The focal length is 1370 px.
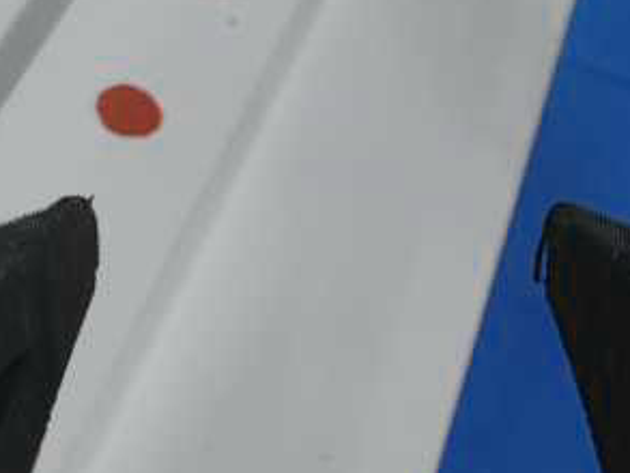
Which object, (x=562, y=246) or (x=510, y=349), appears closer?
(x=562, y=246)

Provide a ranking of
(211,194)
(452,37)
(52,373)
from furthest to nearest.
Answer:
(452,37) → (211,194) → (52,373)

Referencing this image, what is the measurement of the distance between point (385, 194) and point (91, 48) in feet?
0.31

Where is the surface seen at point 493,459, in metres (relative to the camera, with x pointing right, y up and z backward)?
(0.048, -0.060, -0.370)

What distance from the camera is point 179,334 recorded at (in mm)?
354

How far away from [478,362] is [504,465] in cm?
3.0

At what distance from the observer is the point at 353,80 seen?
41.4cm

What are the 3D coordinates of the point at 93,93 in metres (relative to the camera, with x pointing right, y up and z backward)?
(-0.058, 0.038, -0.359)

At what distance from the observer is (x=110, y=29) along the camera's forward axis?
14.60 inches

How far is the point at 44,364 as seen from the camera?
0.489 feet

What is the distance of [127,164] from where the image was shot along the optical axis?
1.156 feet

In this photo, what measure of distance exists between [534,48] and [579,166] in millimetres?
44

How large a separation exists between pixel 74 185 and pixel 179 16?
0.07 meters

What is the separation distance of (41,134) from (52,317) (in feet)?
0.67

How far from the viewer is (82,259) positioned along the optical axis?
0.527 feet

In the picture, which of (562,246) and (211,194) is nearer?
(562,246)

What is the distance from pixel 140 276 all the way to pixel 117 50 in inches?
2.67

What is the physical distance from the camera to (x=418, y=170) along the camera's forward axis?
15.97 inches

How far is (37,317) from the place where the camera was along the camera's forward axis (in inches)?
5.68

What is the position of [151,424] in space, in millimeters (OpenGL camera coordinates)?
(-40, -46, -339)

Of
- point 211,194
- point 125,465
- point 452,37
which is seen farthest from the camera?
point 452,37

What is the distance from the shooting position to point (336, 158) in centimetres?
39.8

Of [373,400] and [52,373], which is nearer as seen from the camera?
[52,373]
